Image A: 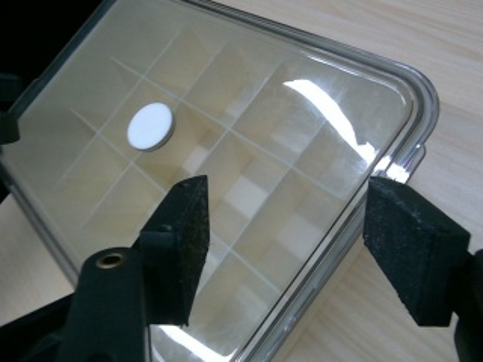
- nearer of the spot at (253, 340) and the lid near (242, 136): The spot at (253, 340).
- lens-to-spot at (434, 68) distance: 0.235 meters.
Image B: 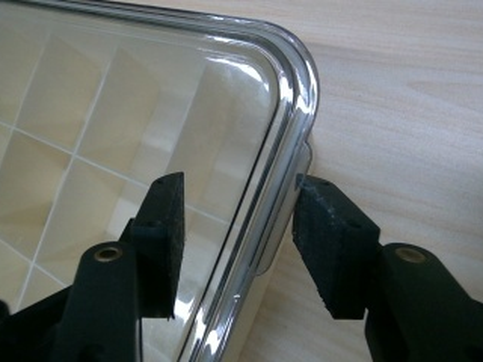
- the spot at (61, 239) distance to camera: 0.171 meters.
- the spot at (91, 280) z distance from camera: 0.062 meters.
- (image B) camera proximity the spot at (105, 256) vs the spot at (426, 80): The spot at (105, 256).
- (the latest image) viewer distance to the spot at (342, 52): 0.179 meters.
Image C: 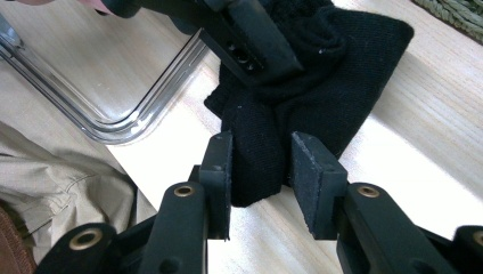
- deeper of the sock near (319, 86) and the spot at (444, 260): The sock near (319, 86).
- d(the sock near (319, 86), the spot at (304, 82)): 0.007 meters.
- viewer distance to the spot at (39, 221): 0.194 meters.
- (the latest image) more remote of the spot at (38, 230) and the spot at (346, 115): The spot at (38, 230).
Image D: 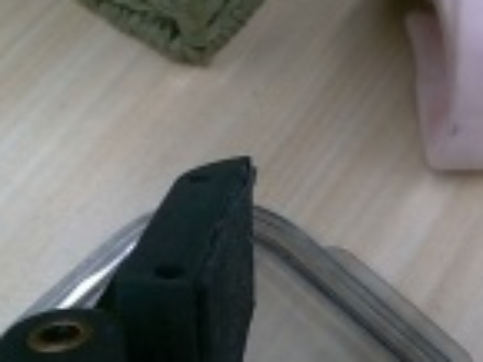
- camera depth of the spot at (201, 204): 0.092 meters.
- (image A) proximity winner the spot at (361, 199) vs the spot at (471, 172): The spot at (361, 199).
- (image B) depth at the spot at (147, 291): 0.076 meters.
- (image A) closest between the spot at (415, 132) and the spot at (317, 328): The spot at (415, 132).
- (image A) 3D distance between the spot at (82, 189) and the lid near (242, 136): 0.137 meters.
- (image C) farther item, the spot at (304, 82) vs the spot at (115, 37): The spot at (115, 37).
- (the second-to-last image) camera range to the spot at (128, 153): 0.145 meters.
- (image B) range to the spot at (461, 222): 0.153 meters.
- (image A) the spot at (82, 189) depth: 0.266 meters.
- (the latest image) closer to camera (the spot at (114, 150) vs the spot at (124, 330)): The spot at (124, 330).
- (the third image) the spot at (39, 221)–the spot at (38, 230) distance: 0.007 meters.
